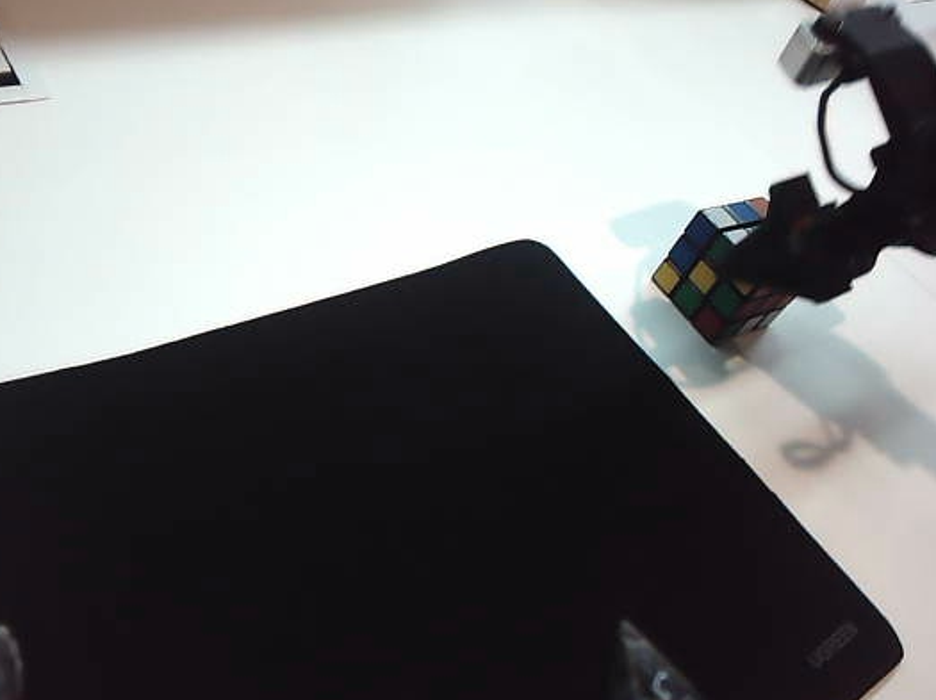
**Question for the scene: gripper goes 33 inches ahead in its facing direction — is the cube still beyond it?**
No.

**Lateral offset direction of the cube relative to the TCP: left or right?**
Right.

